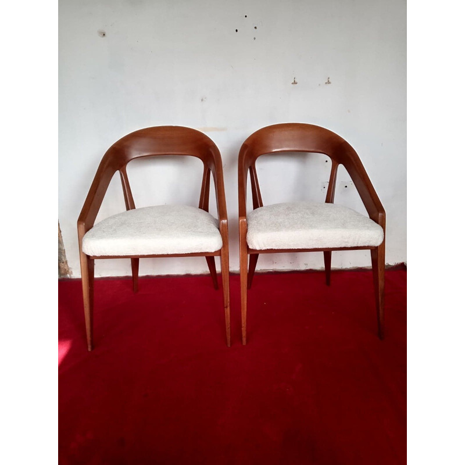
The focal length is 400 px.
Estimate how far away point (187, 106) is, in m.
1.97
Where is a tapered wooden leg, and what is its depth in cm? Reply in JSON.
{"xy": [243, 278], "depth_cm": 149.6}
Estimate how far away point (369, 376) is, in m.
1.36
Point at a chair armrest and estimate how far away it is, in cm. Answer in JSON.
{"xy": [95, 197], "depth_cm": 152.8}
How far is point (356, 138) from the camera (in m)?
2.05
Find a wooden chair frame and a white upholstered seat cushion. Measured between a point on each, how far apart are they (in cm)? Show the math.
Wooden chair frame: at (119, 163), depth ≈ 177.4 cm
White upholstered seat cushion: at (154, 232), depth ≈ 140.2 cm
Gap across the image ≈ 37.9 cm
Depth gap = 177.4 - 140.2 = 37.2 cm
Total distance = sqrt(gap across the image^2 + depth gap^2) = sqrt(37.9^2 + 37.2^2) = 53.1 cm
